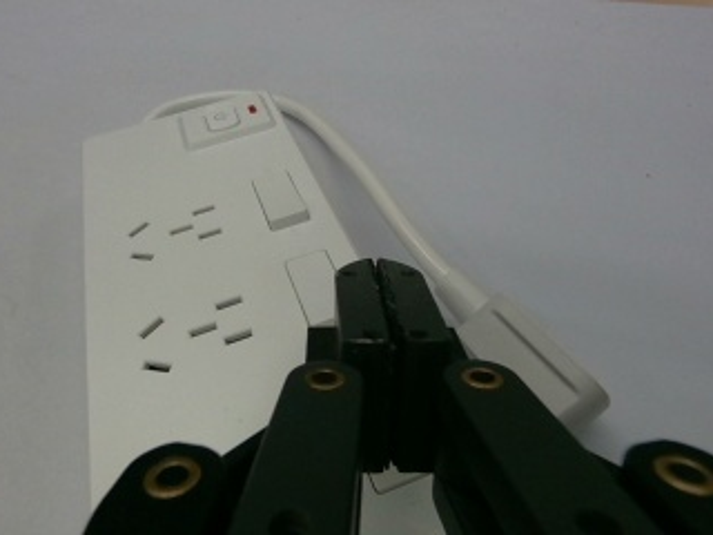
the small rocker switch seen at <310, 286> / the white plug seen at <529, 362> distance (cm) ... 6
the master switch seen at <221, 119> distance from lens (cm) ... 20
camera depth of the point at <226, 212> (cm) ... 17
the point at <386, 32> depth (cm) ... 30
nearest pick (the point at <199, 177>, the white plug seen at <529, 362>) ... white plug seen at <529, 362>
